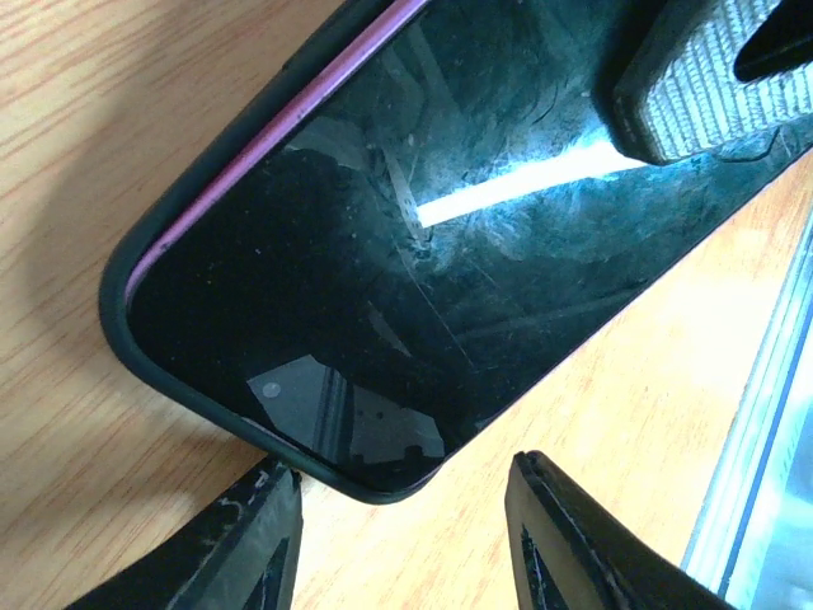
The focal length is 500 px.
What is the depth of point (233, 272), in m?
0.072
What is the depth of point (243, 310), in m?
0.075
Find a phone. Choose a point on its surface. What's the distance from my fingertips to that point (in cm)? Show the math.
Where the fingertips would meet: pixel (405, 477), depth ~ 9.5 cm
Phone: pixel (318, 292), depth ~ 7.7 cm
Ahead = object depth - fingertip depth = 7.7 - 9.5 = -1.8 cm
Right of the fingertips ~ -1.4 cm
Down from the fingertips ~ -3.5 cm
Total distance = sqrt(ahead**2 + right**2 + down**2) = sqrt((-1.8)**2 + (-1.4)**2 + (-3.5)**2) = 4.2 cm
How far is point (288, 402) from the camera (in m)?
0.082
